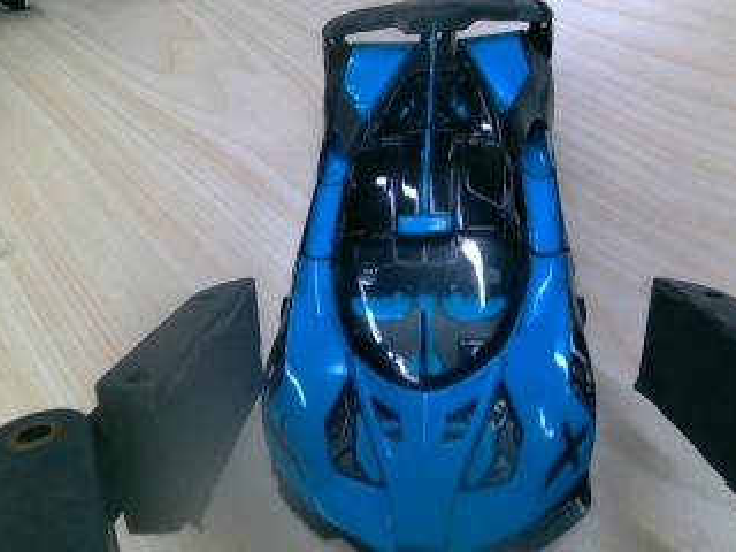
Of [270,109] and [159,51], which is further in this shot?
[159,51]

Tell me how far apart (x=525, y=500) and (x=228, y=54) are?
0.204 meters

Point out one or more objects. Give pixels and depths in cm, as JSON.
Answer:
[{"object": "toy car", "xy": [442, 286], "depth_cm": 10.9}]

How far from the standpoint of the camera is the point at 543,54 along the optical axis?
13.1cm

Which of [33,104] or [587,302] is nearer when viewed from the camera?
[587,302]

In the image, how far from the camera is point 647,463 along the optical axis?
107mm

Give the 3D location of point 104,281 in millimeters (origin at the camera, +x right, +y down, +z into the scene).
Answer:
(-82, 2, 163)

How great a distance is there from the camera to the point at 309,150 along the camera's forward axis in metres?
0.177

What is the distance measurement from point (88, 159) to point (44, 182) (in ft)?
0.056

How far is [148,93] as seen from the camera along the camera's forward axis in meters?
0.211

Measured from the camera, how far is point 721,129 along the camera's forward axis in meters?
0.149

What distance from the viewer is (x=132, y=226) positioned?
173 mm

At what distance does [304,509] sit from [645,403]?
0.082 metres

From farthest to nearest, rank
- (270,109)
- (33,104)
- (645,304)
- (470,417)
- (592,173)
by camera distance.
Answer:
(33,104) > (270,109) > (592,173) > (645,304) > (470,417)

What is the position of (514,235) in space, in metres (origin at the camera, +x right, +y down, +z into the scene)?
(0.033, -0.009, 0.111)

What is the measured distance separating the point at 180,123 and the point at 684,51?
0.615ft

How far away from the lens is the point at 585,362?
99mm

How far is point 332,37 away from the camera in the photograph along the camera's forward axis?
14.8 cm
